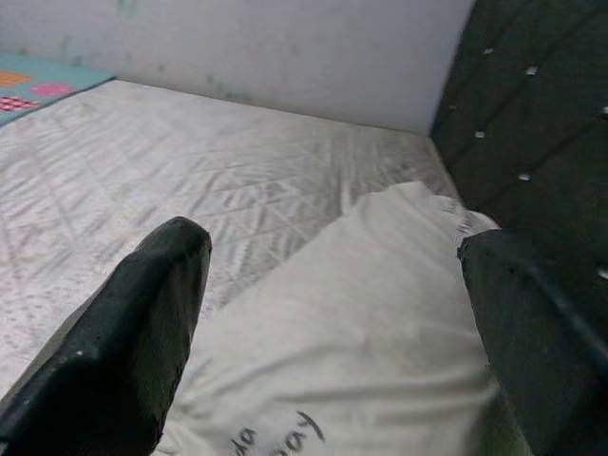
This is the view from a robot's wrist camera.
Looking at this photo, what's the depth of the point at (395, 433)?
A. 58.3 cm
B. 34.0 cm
B
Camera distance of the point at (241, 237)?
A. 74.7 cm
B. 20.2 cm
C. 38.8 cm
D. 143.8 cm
A
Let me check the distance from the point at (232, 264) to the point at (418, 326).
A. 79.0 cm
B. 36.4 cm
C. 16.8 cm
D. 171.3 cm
B
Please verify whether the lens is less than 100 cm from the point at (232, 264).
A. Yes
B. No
A
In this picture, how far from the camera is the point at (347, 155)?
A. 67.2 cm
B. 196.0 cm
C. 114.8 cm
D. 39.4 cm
C
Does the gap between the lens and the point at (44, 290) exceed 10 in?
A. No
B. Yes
B
